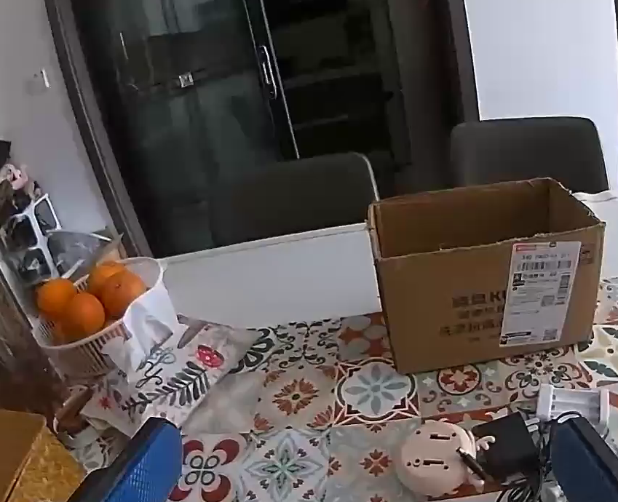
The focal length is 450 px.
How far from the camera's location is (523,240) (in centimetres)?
38.8

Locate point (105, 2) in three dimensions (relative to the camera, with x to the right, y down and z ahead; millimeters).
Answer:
(-876, -1049, 1533)

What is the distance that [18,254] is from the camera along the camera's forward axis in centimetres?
178.2

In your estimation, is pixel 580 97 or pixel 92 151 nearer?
pixel 580 97

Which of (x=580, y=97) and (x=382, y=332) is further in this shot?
(x=580, y=97)

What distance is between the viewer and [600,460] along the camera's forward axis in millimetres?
73

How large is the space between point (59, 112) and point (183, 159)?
0.62 meters

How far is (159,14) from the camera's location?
1.56 m

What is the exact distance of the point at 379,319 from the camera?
583 millimetres

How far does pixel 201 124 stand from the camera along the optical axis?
177.1 centimetres

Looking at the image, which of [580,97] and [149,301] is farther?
[580,97]

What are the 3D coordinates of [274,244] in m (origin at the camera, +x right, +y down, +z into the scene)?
(-0.067, -0.012, 0.871)

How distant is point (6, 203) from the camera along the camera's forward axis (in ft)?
5.39

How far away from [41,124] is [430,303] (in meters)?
1.95

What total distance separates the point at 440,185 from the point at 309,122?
94.7 cm

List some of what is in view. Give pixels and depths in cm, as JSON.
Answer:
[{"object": "round pink toy", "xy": [440, 455], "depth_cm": 33.9}, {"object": "open cardboard box", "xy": [483, 273], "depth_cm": 40.8}]

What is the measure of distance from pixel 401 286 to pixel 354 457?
174 millimetres

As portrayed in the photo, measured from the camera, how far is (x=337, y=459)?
0.40m
